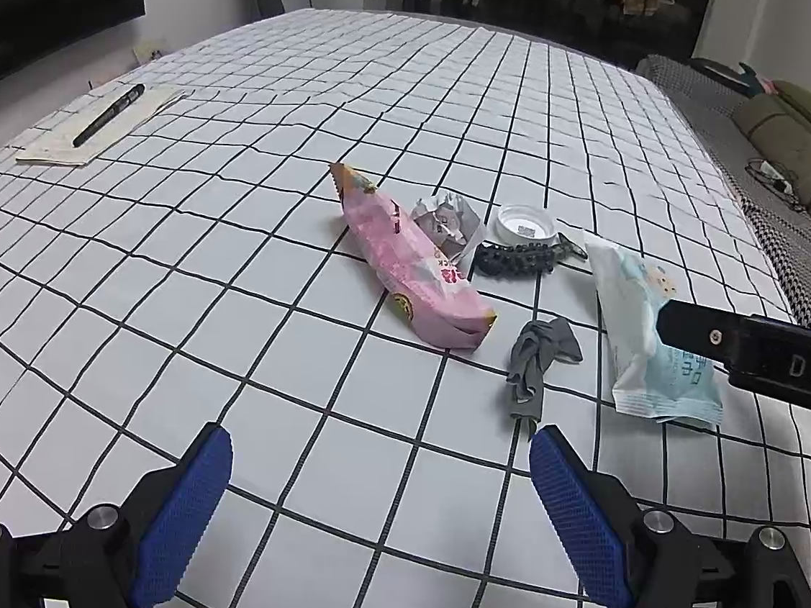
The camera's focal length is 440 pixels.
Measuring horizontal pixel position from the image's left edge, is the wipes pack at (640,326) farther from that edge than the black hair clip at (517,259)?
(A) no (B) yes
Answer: (B)
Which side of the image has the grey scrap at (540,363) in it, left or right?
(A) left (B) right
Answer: (B)
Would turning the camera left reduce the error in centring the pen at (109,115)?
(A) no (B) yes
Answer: (B)
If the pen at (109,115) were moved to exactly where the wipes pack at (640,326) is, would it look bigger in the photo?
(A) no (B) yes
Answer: (B)
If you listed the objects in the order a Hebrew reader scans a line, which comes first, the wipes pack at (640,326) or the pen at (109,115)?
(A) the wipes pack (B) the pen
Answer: (A)
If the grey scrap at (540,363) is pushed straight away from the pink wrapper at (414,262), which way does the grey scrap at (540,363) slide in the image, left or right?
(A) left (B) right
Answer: (B)
